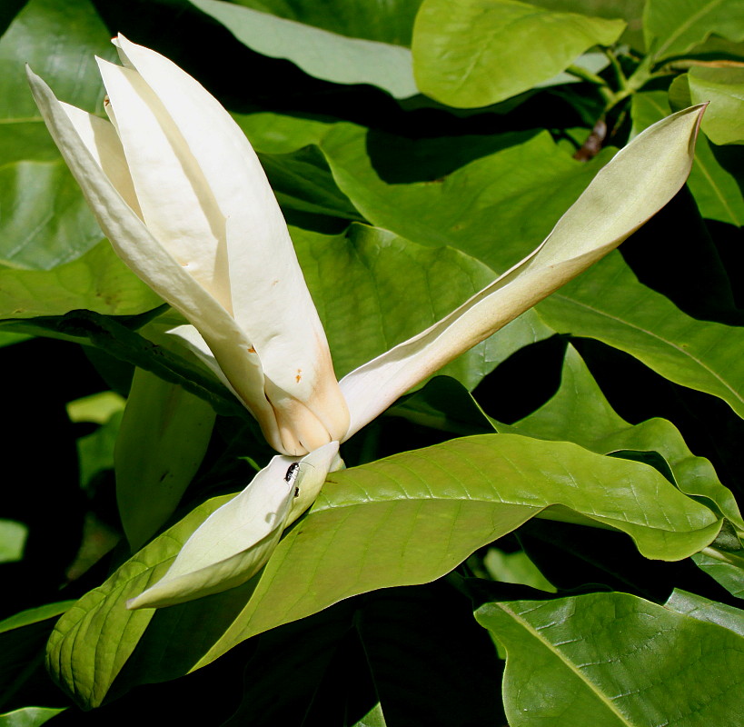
Point x=362, y=241 — depth? Answer: The depth is 40.8cm.
Distance of the upright white petal at x=540, y=267 relative to the large green leaf at x=375, y=543? Answer: I get 8.4cm.
Point x=362, y=241 and point x=425, y=610: distance? Answer: 12.5cm or so.
Based on this photo, what's the distance between point x=182, y=87 and point x=455, y=323? Answer: Roughly 9.3cm in a straight line.
